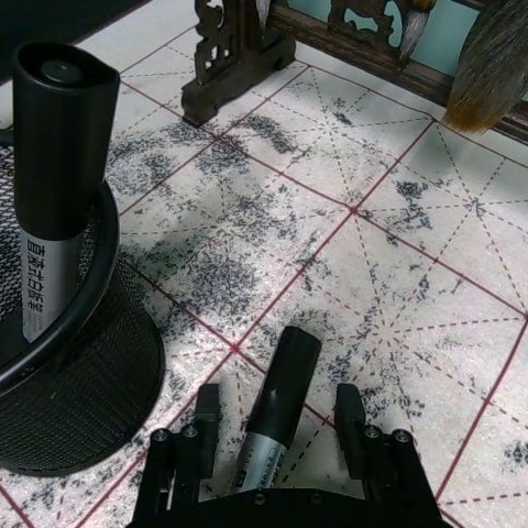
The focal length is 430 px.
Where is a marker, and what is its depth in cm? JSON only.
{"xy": [276, 411], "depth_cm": 16.3}
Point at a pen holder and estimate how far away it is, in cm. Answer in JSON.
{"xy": [44, 407], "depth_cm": 11.9}
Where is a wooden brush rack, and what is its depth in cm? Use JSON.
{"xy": [237, 54], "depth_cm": 26.7}
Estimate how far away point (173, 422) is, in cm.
17.7
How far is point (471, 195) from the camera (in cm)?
24.4
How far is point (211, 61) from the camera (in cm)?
25.8
